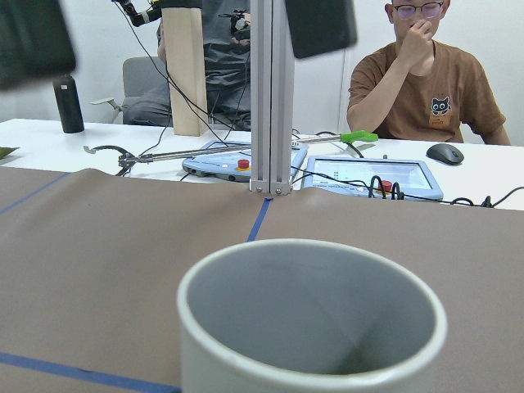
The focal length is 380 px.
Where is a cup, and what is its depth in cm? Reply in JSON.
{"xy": [381, 317], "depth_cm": 15.3}
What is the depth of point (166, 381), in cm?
31.6
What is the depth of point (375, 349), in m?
0.154
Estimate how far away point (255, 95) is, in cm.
56.9
